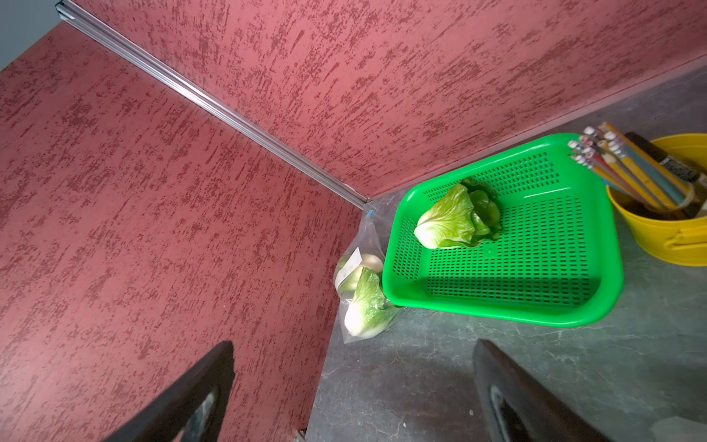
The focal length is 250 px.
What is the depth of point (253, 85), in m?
0.651
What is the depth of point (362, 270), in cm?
60.9
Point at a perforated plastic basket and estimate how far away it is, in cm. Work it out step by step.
Location: (546, 277)
Opposite edges: (482, 160), (510, 320)
Apparent size = √((510 − 482)² + (320 − 160)²) = 162 px
Actual size ≈ 26.7 cm
Depth = focal length × actual size ÷ apparent size = 250 × 26.7 ÷ 162 = 41.2 cm
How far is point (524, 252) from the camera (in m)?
0.431
